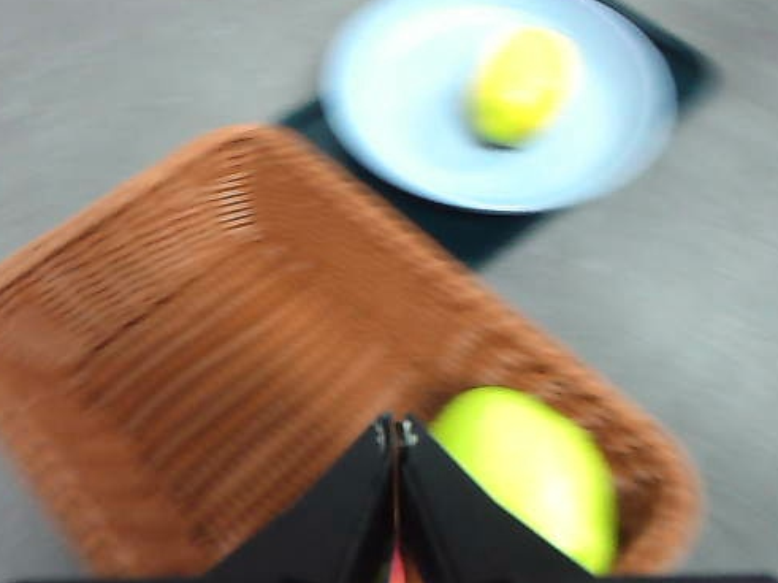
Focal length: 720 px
### Which of the two, the plate or the lemon near column 530, row 75, is further from the camera?
The plate

### how wide the lemon near column 530, row 75 is in millimetres?
Around 55 mm

### How far is it from the plate near column 403, row 59 over to the lemon near column 530, row 75 in millimetres?
Around 113 mm

